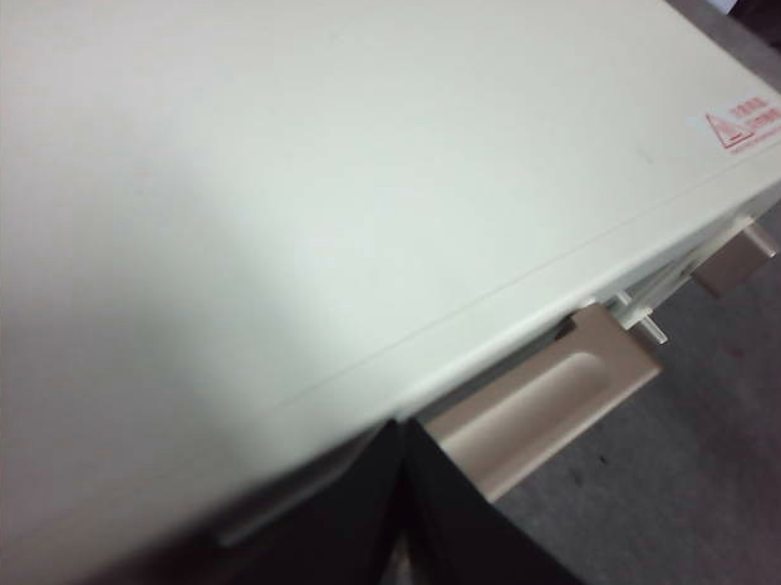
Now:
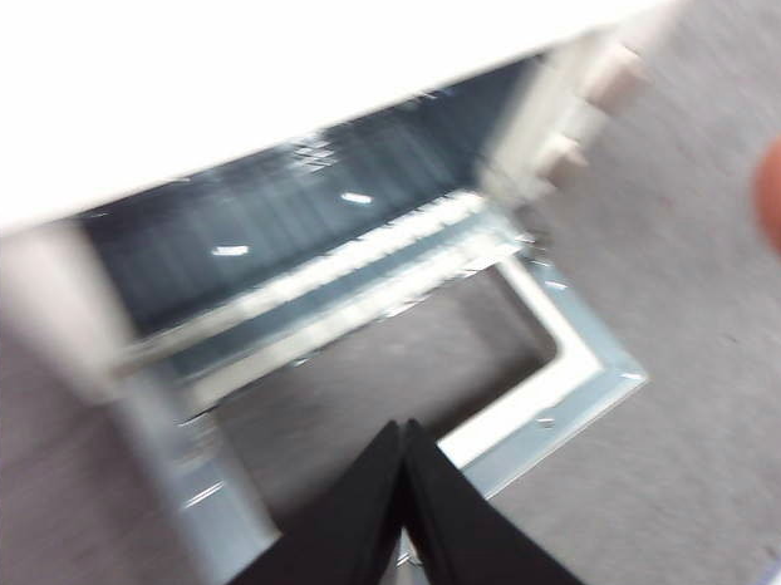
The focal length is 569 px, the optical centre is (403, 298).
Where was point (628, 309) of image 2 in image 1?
[716, 502]
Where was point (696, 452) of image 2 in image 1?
out of view
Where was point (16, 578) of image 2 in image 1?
out of view
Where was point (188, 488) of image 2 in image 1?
out of view
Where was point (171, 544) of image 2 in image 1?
out of view
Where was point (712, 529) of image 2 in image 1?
out of view
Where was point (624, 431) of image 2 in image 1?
out of view
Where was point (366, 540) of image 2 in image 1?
on the gripper
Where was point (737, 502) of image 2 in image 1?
out of view
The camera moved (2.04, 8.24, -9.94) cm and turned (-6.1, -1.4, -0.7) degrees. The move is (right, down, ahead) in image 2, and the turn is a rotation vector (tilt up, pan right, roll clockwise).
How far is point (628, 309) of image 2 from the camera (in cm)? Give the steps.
Same point in image 1: (716, 502)
Lens distortion: small
Corrected for the turn = (716, 502) rotated by (6.1, 1.4, 0.7) degrees = (722, 442)
Disparity in y = 442 - 309 = 133 px
Pixels from centre = 442 - 298 = 144 px
Depth = (focal length * move down - pixels from centre * move ahead) / disparity = (569 * 8.24 - 144 * (-9.94)) / 133 = (4688.56 - (-1431.36)) / 133 = 6119.92 / 133 = 46.0 cm
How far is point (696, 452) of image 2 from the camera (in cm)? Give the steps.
Same point in image 1: out of view, so can't triangulate
Estimated depth ≈ 42.0 cm
